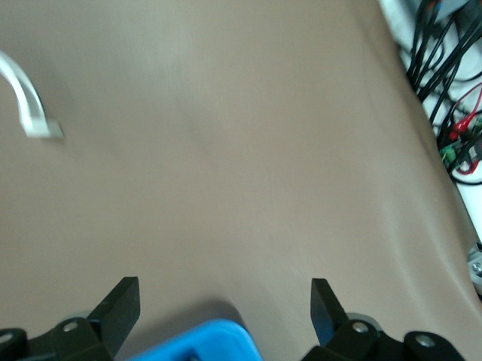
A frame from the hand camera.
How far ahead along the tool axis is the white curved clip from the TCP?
142 mm
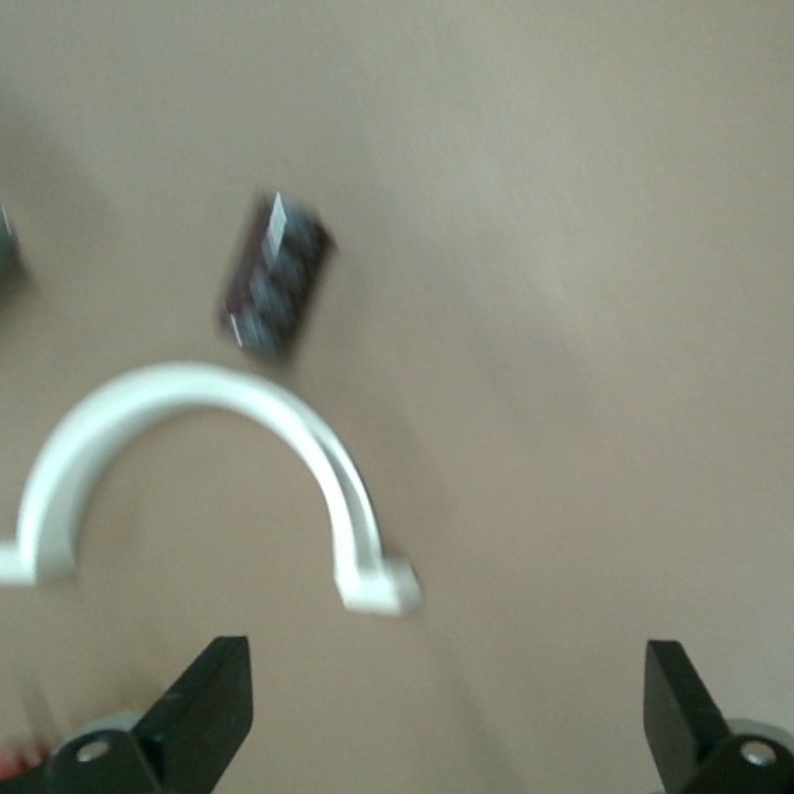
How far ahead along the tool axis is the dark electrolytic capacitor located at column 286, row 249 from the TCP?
129 mm
